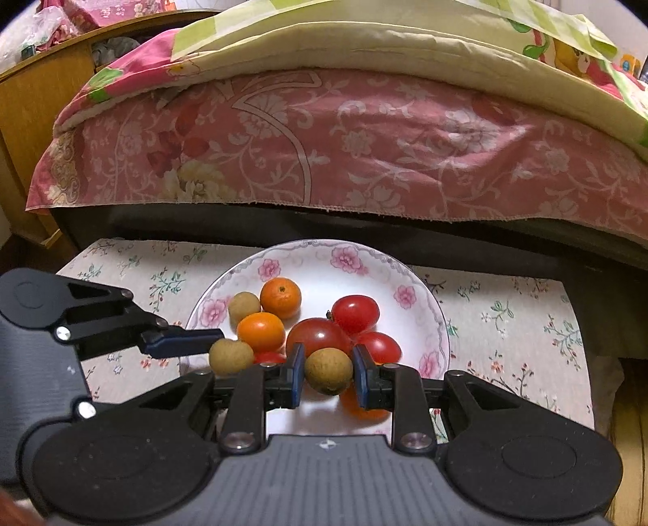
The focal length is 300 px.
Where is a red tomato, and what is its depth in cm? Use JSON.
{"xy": [356, 313], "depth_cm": 18.9}
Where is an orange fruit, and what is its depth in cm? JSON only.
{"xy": [280, 296], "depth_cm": 21.0}
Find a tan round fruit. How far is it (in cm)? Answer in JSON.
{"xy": [329, 367], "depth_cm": 12.6}
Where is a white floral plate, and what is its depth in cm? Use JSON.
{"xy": [329, 269], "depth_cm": 24.1}
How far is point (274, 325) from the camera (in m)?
0.19
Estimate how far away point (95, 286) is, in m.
0.12
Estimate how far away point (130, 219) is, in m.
0.30
